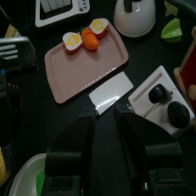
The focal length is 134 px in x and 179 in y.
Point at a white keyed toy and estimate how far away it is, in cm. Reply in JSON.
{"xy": [62, 3], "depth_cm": 45.8}
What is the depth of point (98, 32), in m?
0.386
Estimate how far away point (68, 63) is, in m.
0.388
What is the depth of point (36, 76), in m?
0.389
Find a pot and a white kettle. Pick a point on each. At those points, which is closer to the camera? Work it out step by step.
Pot: at (20, 176), depth: about 24.8 cm
White kettle: at (136, 9), depth: about 35.1 cm
Comparison: 24.8 < 35.1
Closer: pot
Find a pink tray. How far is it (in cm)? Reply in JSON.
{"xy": [76, 70], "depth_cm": 37.4}
